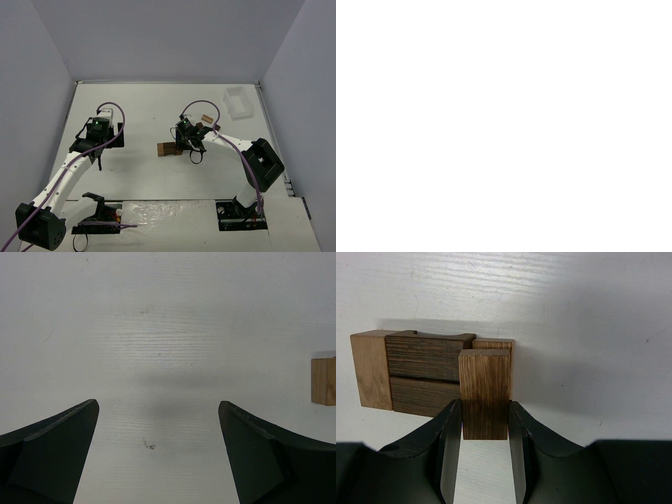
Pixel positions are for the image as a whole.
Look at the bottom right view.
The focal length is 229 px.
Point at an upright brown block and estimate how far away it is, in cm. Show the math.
Pixel: (485, 387)
Endpoints: (485, 349), (485, 440)
Span in the image = 440 − 349 = 91 px
Real span ≈ 6.0 cm
Distance from the camera = focal length × real span / span in the image = 229 × 6.0 / 91 = 15.1 cm
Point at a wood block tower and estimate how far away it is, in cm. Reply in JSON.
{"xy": [420, 375], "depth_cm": 16.4}
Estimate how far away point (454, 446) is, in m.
0.115
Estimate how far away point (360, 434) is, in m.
0.236
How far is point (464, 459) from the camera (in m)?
0.215
